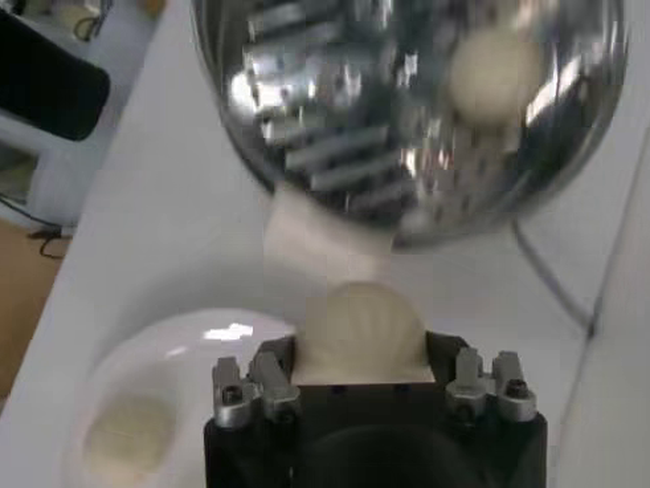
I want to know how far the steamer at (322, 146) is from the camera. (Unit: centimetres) Its depth is about 34.6 centimetres.
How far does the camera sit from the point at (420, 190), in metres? That's 0.344 metres.
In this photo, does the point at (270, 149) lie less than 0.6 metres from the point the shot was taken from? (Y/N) Y
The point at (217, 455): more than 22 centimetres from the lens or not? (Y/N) N
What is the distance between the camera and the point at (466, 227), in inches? Roughly 11.0 inches.
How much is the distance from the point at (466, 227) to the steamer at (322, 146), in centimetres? ~13.2 centimetres
